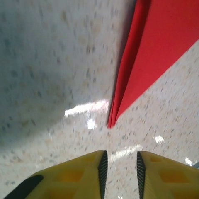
How far forward is the folded red paper seen at (153, 54), measured from the fingertips along where the gripper points? Tell me briefly. -> The folded red paper seen at (153, 54) is 7.6 centimetres ahead.
which direction should the robot hand go, and how much, to face the folded red paper seen at (153, 54) straight on
Tell me briefly. -> Translate 2.6 centimetres right and 4.4 centimetres up.
